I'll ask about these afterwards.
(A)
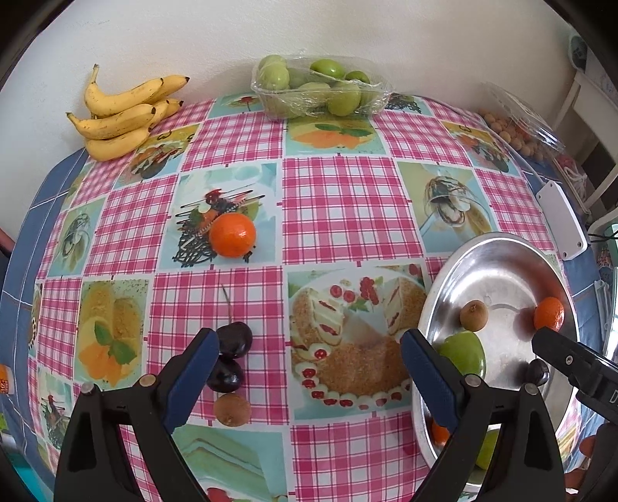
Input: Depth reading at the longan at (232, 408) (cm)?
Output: approx. 12 cm
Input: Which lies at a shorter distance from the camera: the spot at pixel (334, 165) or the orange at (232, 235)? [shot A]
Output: the orange at (232, 235)
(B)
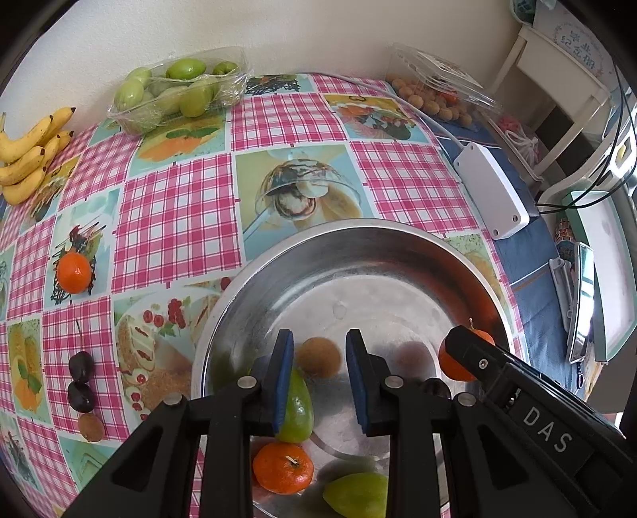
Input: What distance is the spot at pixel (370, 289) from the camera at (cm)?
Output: approx. 18 cm
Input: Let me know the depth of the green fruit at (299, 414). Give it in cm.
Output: approx. 12 cm
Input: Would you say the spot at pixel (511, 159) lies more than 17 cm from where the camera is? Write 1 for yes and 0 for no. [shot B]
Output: 1
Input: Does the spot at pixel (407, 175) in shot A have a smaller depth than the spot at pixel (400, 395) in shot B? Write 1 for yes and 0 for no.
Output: 0
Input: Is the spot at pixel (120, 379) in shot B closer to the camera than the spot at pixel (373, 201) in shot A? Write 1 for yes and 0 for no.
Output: 1
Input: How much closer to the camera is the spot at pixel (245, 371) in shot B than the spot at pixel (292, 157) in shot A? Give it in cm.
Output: 10 cm
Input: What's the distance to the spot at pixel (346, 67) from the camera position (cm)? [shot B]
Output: approx. 30 cm
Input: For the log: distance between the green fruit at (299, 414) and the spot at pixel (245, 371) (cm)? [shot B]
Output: approx. 5 cm
